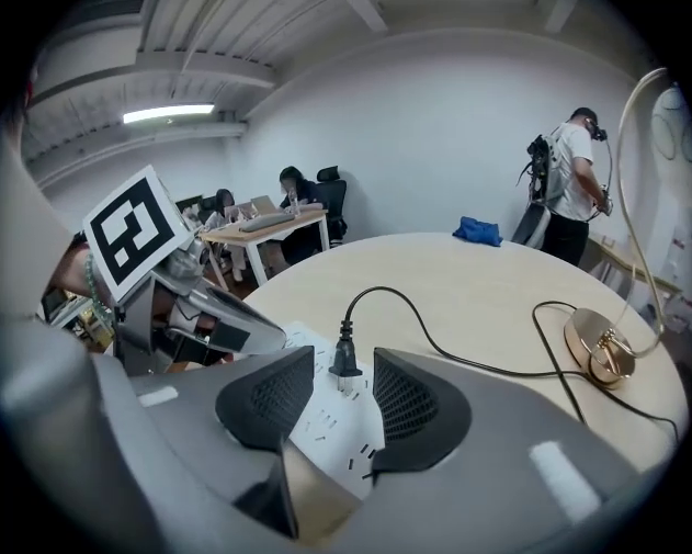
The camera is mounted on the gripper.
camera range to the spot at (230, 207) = 1337mm
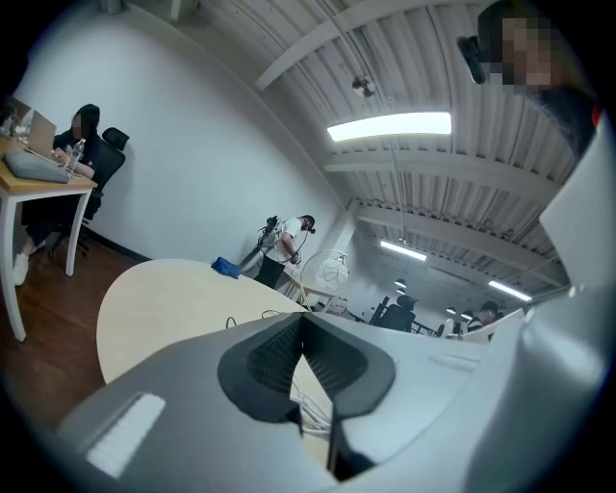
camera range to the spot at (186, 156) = 1150mm
